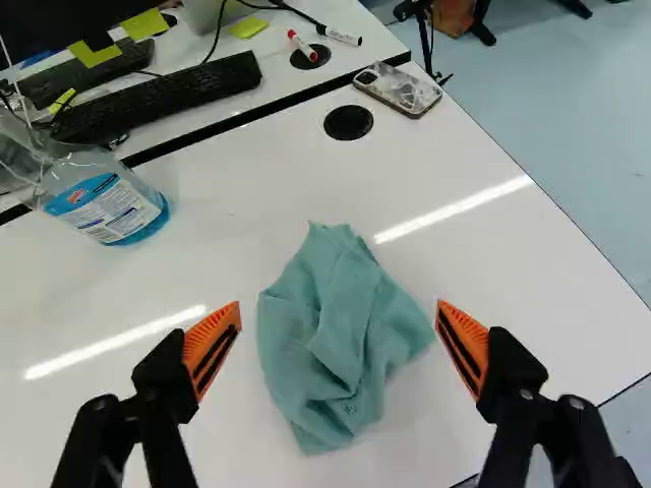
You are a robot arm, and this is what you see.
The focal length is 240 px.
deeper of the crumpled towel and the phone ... the phone
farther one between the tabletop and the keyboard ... the keyboard
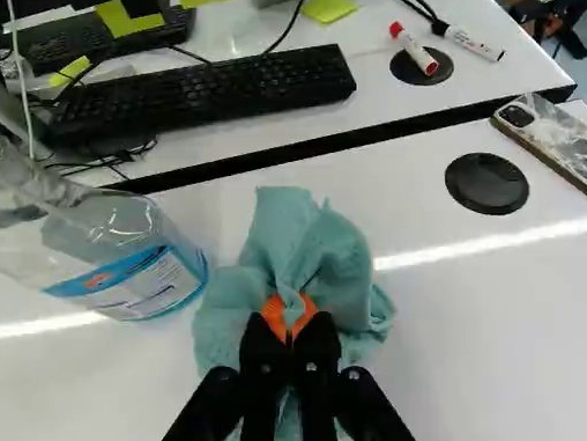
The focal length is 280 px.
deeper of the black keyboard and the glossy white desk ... the black keyboard
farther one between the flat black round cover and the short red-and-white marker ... the short red-and-white marker
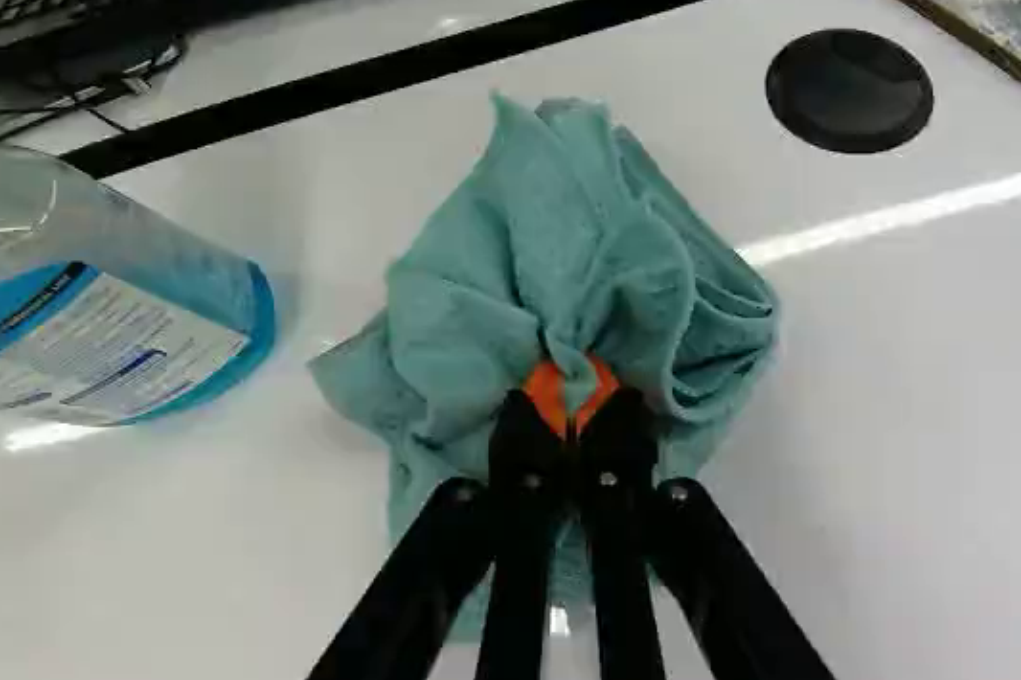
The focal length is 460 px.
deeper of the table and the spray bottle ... the table
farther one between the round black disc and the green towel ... the round black disc
